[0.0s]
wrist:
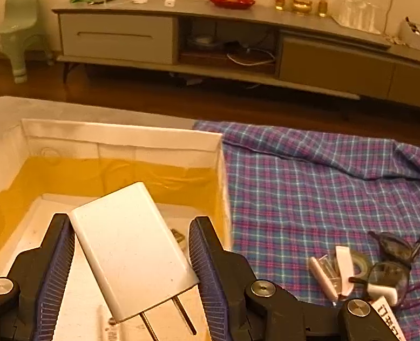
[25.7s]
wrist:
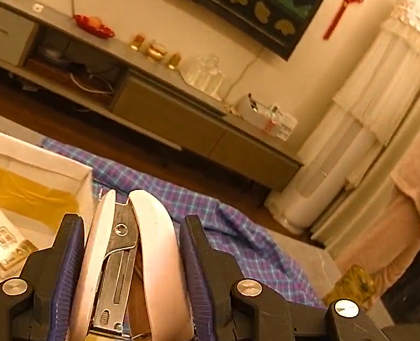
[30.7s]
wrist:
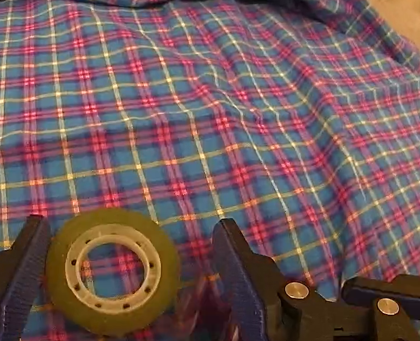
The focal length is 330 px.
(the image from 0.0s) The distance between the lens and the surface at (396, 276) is 0.32 metres.
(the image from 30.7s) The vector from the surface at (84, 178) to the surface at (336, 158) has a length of 0.13 metres.
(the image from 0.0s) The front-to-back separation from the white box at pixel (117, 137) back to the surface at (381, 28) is 1.25 metres.
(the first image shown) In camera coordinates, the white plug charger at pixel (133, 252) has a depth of 0.10 metres.
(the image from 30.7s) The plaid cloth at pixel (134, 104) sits 0.16 metres from the camera.
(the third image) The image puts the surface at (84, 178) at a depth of 0.13 metres.
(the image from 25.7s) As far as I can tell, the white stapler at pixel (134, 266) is 0.11 metres from the camera.
